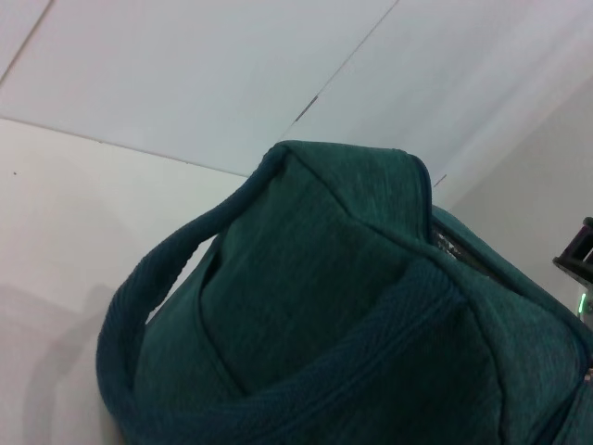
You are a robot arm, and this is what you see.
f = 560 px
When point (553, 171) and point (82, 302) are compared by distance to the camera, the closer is point (82, 302).
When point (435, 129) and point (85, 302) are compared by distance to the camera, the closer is point (85, 302).
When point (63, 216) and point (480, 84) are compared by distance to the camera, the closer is point (63, 216).
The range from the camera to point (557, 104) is 162.1 cm.
